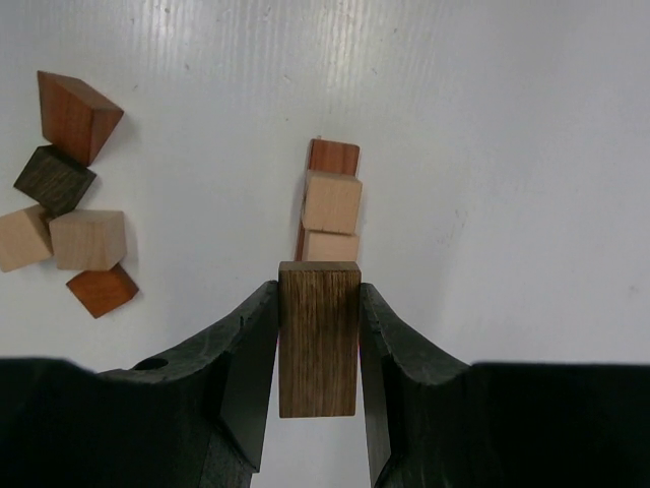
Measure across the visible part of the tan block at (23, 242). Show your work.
Real size ≈ 3.1 cm
Edges: (19, 211), (27, 264)
Apparent size = √((27 − 19)² + (264 − 211)²) = 54 px
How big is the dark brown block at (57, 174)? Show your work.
Real size ≈ 3.2 cm
Edges: (39, 202), (69, 158)
Apparent size = √((69 − 39)² + (202 − 158)²) = 53 px
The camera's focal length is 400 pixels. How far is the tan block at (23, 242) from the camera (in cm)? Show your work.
Depth = focal length × real size / apparent size = 400 × 3.1 / 54 = 23.0 cm
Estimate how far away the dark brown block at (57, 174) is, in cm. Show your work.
Depth = focal length × real size / apparent size = 400 × 3.2 / 53 = 24.2 cm
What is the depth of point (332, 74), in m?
0.244
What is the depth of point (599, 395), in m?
0.032
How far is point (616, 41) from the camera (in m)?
0.259
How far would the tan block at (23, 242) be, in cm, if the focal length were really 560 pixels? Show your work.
Depth = focal length × real size / apparent size = 560 × 3.1 / 54 = 32.1 cm
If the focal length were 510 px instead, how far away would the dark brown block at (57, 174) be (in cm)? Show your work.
Depth = focal length × real size / apparent size = 510 × 3.2 / 53 = 30.8 cm
